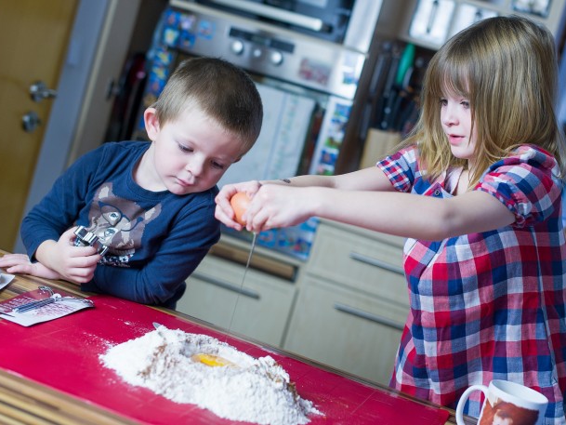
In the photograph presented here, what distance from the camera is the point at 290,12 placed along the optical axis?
2.61 metres

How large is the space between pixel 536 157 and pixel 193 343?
56cm

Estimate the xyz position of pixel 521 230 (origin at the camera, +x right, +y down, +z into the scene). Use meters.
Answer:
(0.39, 0.03, 1.21)

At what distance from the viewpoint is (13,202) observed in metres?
2.51

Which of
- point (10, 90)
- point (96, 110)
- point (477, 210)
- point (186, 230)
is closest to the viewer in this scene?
point (477, 210)

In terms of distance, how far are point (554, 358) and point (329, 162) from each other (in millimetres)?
1485

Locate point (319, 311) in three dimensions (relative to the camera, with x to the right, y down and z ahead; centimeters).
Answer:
(13, 35, 261)

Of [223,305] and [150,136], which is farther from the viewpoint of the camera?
[223,305]

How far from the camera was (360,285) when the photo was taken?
255 cm

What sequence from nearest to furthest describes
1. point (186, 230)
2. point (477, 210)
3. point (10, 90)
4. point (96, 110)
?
point (477, 210) < point (186, 230) < point (10, 90) < point (96, 110)

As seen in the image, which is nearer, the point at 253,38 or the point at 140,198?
the point at 140,198

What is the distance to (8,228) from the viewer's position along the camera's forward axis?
2517mm

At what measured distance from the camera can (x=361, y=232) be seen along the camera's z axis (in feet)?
8.26

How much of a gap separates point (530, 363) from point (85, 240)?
0.75m

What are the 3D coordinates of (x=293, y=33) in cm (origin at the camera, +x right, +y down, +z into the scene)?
(4, -63, 262)

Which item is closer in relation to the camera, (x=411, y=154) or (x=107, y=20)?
(x=411, y=154)

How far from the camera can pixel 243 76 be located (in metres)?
1.36

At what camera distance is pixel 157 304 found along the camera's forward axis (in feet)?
4.21

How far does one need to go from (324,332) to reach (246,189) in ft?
5.30

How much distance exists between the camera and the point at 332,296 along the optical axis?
2593mm

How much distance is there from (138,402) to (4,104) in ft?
5.66

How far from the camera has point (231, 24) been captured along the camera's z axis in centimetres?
266

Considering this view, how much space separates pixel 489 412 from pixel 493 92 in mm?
496
